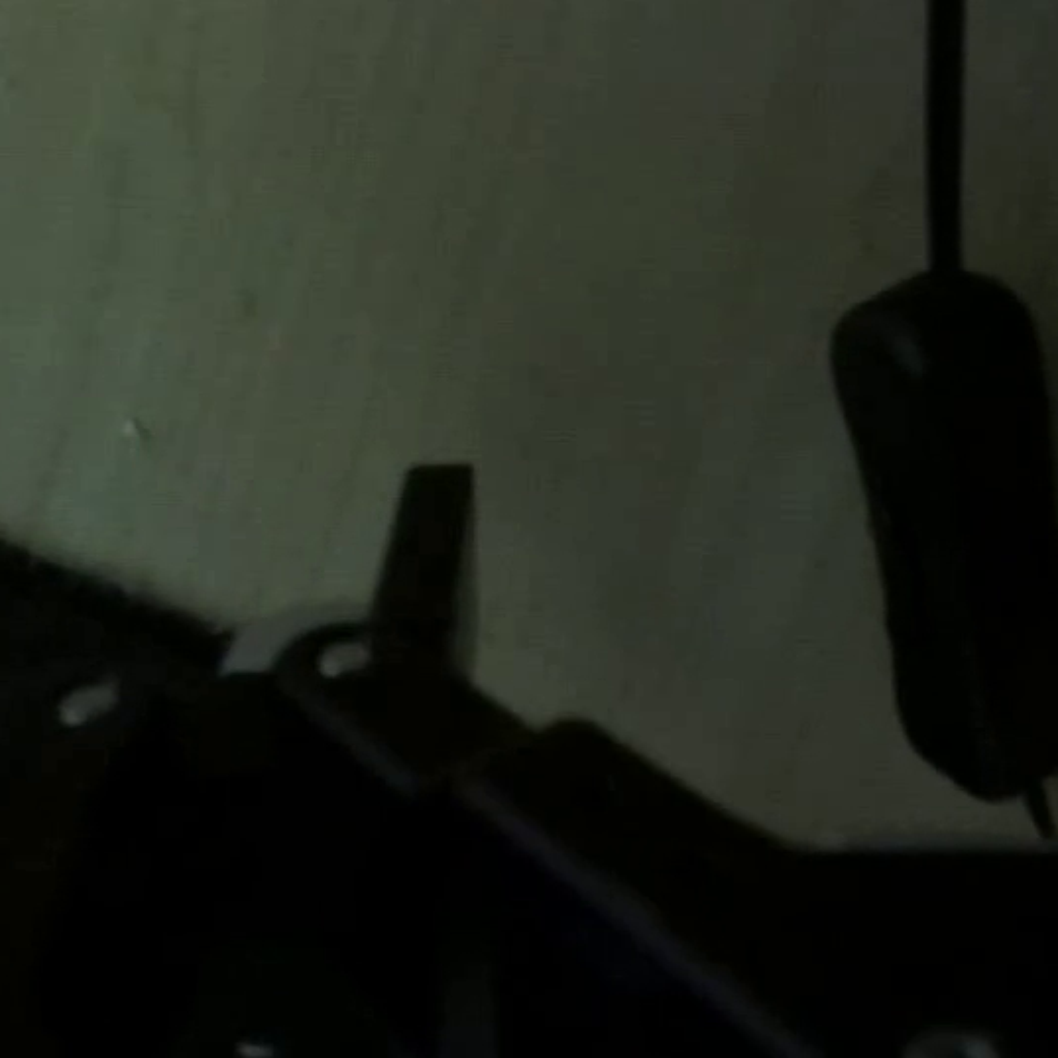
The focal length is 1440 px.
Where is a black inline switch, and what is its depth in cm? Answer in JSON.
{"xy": [935, 343], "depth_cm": 14.8}
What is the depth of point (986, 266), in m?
0.160
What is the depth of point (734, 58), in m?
0.153
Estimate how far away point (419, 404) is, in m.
0.167
